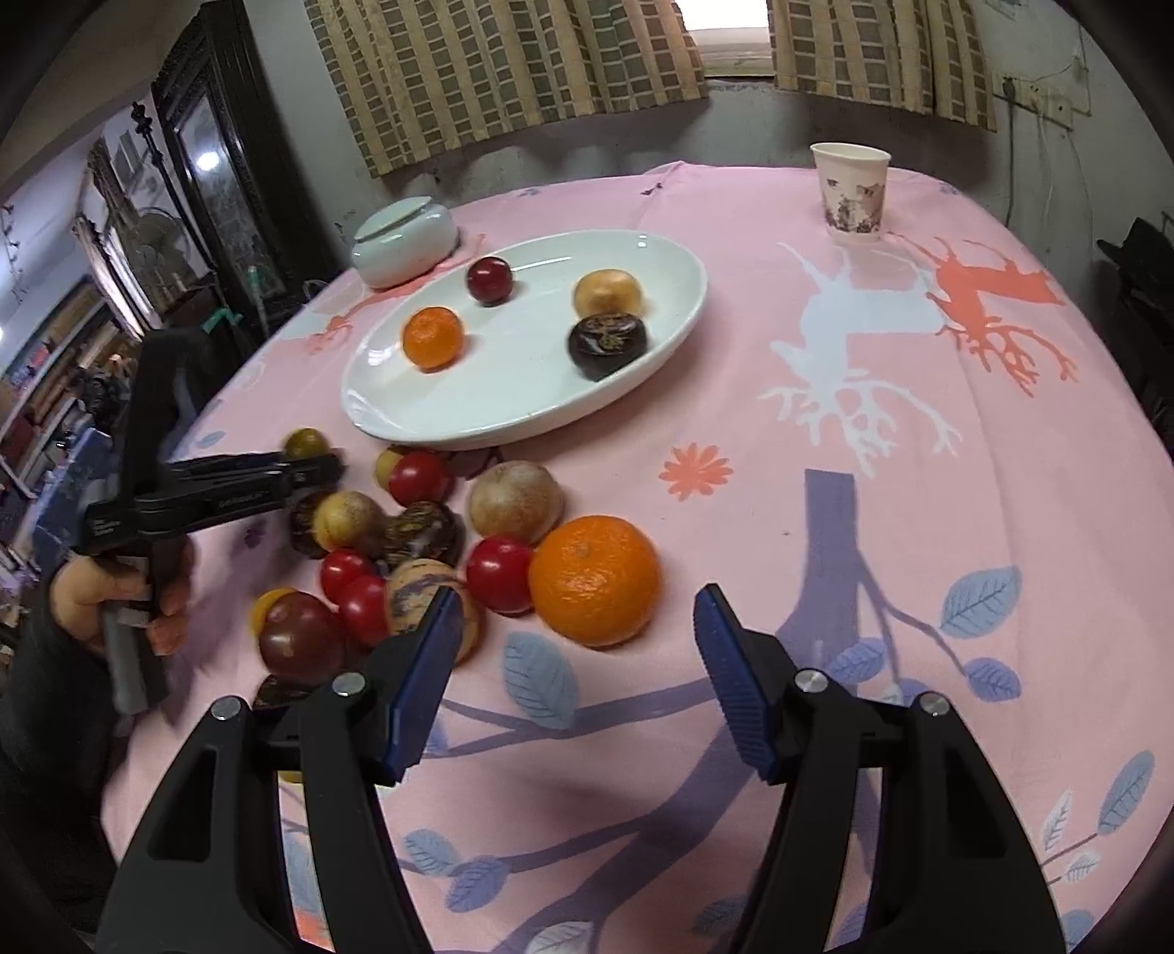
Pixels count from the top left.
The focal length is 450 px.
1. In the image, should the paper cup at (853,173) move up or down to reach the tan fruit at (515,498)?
Down.
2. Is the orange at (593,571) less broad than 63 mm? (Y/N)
Y.
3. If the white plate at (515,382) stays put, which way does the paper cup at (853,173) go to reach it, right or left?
Left.
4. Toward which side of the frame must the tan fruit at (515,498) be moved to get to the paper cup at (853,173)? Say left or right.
Right.
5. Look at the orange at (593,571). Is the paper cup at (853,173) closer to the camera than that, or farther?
Farther.
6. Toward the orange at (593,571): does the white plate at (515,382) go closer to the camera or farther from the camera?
Closer.
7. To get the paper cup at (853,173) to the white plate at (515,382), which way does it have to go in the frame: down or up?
Down.
